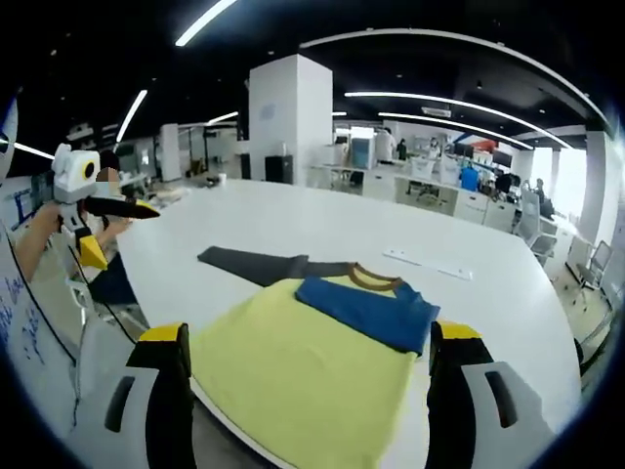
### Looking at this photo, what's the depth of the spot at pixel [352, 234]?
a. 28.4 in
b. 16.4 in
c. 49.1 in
a

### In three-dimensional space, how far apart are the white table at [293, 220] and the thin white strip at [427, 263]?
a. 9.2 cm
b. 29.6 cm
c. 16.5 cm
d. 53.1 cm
d

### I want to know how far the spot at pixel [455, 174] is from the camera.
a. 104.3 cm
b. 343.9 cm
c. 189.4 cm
c

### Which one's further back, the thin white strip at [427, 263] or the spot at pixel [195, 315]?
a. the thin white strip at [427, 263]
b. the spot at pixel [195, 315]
a

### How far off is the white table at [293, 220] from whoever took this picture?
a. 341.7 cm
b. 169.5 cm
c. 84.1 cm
c

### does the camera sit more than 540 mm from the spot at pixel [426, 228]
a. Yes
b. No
a

